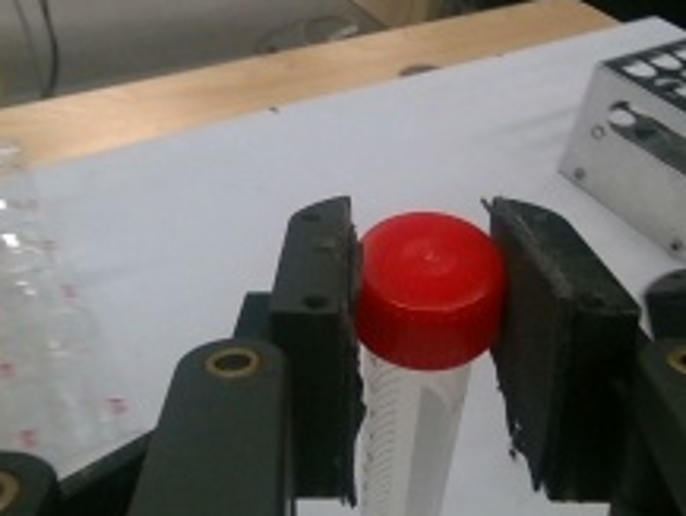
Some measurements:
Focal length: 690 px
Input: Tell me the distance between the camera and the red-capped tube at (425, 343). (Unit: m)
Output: 0.097 metres
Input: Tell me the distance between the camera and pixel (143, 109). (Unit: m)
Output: 0.466 metres
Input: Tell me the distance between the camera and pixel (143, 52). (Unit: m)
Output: 1.864 metres
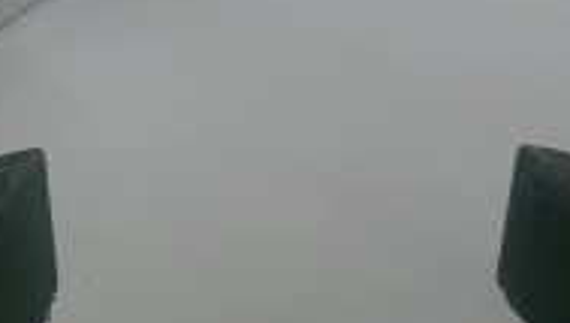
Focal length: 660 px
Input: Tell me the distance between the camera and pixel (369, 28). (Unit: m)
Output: 0.302 metres
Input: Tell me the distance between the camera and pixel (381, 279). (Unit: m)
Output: 0.211 metres
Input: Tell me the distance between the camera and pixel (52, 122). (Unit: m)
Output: 0.266 metres
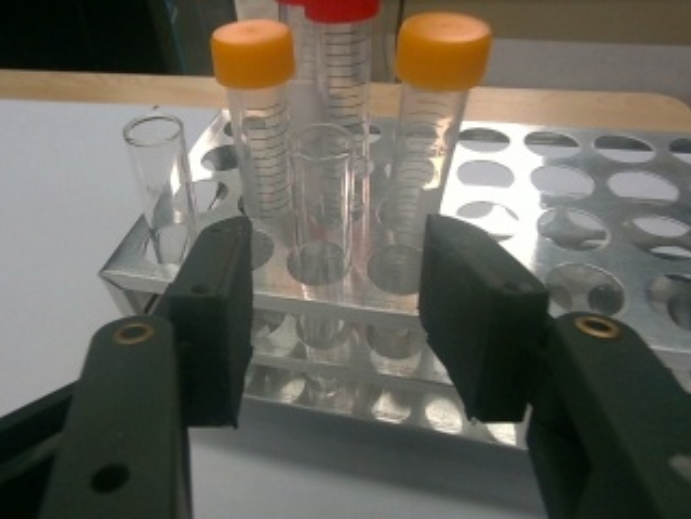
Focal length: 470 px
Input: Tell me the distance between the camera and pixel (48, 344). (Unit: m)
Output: 0.203 metres
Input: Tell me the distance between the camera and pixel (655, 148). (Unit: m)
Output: 0.171 metres
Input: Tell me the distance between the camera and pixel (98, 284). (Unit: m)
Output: 0.229 metres
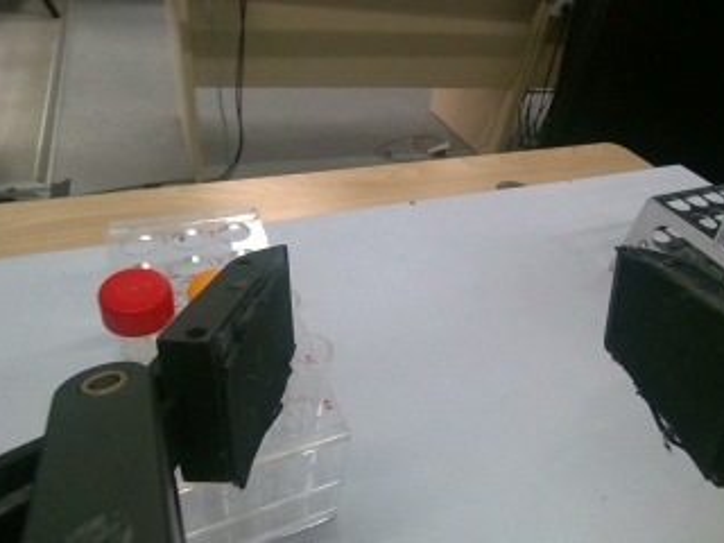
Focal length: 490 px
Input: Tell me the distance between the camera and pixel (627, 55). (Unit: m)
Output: 1.265 metres
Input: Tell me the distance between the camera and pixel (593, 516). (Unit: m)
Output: 0.244 metres
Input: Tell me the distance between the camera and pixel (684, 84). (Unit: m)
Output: 1.120 metres
